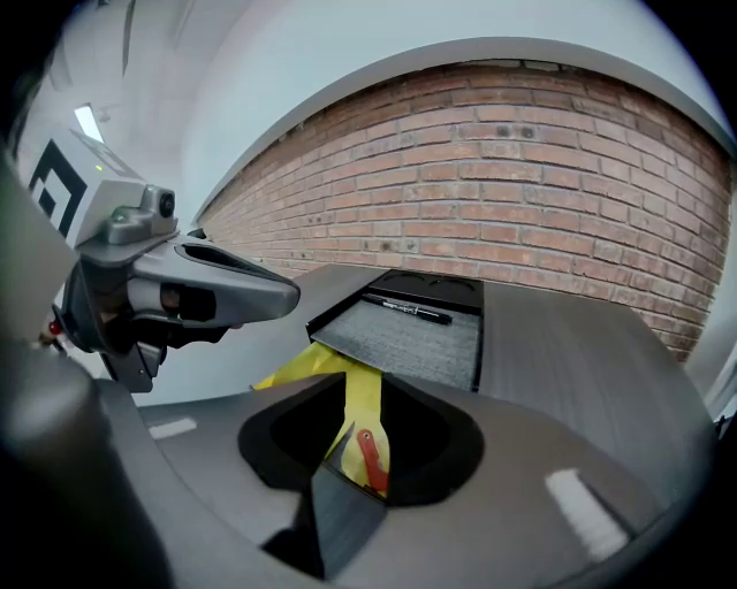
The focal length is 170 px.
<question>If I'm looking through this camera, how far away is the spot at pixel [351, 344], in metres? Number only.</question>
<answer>0.201</answer>
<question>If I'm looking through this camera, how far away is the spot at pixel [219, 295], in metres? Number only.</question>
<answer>0.070</answer>
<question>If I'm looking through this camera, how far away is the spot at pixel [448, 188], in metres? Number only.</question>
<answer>0.434</answer>
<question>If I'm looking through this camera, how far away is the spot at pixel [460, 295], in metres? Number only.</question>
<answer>0.255</answer>
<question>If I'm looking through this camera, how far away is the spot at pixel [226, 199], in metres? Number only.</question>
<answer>1.239</answer>
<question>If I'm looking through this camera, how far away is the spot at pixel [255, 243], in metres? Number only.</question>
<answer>1.164</answer>
